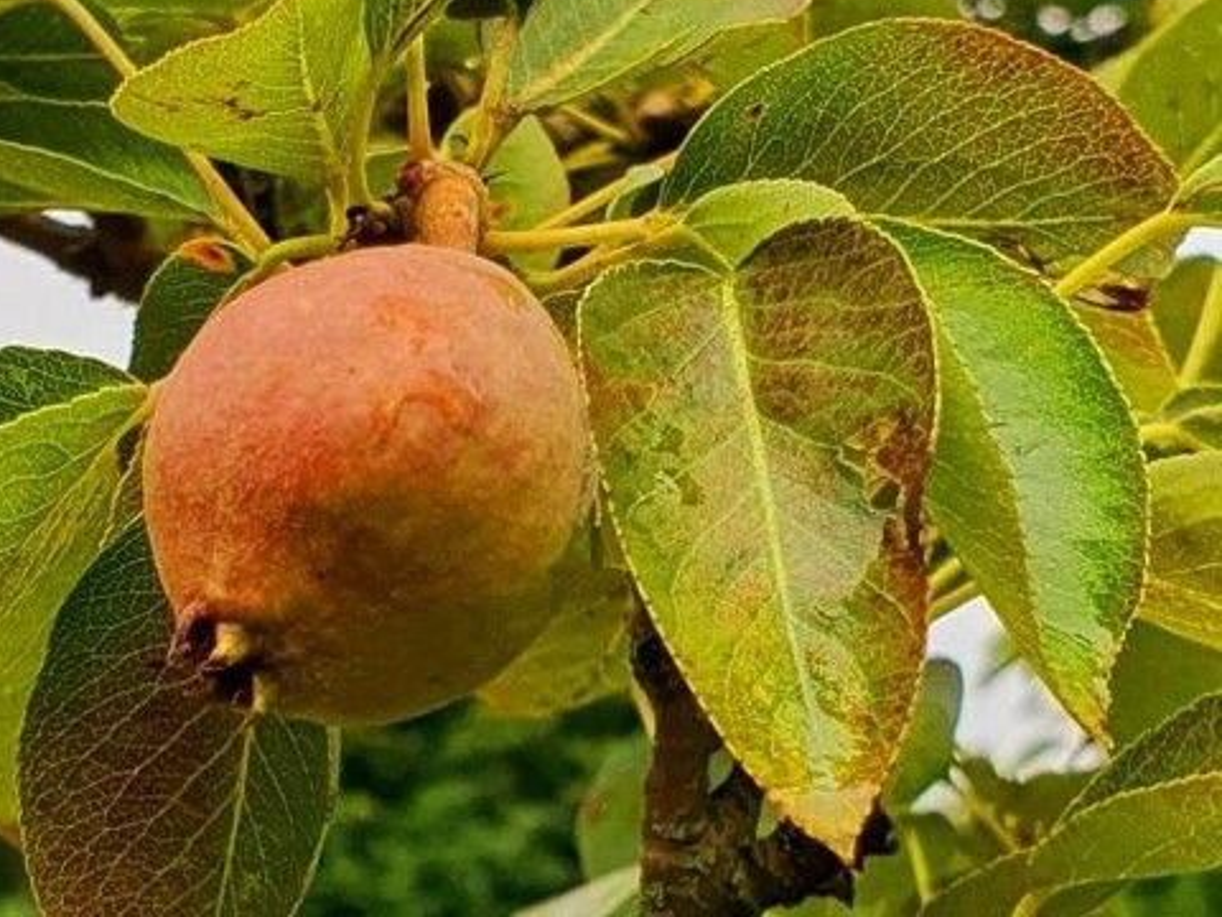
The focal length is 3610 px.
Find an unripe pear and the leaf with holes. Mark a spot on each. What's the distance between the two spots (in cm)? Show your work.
Unripe pear: pixel (365, 485), depth ≈ 33.9 cm
Leaf with holes: pixel (775, 495), depth ≈ 35.5 cm
Gap across the image ≈ 4.0 cm
Depth gap = 35.5 − 33.9 = 1.6 cm
Distance = √(gap across the image² + depth gap²) = √(4.0² + 1.6²) = 4.3 cm
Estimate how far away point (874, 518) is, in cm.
35.0
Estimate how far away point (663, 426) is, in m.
0.361
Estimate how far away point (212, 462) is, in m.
0.346
